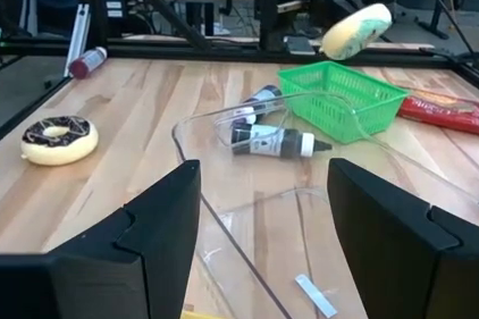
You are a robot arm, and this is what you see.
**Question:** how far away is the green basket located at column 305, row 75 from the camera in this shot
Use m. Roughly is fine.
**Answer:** about 0.54 meters

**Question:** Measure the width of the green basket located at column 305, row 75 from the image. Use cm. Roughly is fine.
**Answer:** about 16 centimeters

